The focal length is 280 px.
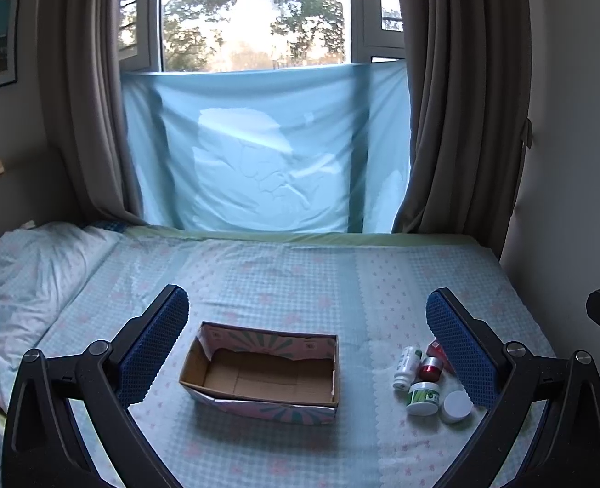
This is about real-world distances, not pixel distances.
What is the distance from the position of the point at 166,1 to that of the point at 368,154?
1172 mm

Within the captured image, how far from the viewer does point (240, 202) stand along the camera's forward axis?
1.334m

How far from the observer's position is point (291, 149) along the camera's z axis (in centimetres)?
115.2

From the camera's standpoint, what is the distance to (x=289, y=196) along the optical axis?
1292 mm

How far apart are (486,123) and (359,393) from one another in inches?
37.63

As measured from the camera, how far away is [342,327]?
72.2cm

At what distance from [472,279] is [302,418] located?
26.43 inches

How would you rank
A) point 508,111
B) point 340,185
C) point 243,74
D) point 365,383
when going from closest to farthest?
point 365,383, point 508,111, point 243,74, point 340,185

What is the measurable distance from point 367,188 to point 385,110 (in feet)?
1.164

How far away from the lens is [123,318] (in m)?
0.734

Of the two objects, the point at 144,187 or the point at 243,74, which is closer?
the point at 243,74

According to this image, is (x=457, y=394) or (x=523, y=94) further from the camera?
(x=523, y=94)

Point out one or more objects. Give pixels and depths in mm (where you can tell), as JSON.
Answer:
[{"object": "bed", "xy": [308, 468]}, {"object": "cardboard box", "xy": [262, 375], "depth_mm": 610}]

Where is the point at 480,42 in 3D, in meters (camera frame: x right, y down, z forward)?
(0.595, -0.641, 0.611)

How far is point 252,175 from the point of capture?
125.0 cm

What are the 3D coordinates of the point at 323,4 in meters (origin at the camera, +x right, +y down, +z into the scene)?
(0.085, -0.923, 0.812)

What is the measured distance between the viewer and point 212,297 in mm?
822

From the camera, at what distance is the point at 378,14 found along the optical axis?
2.603ft
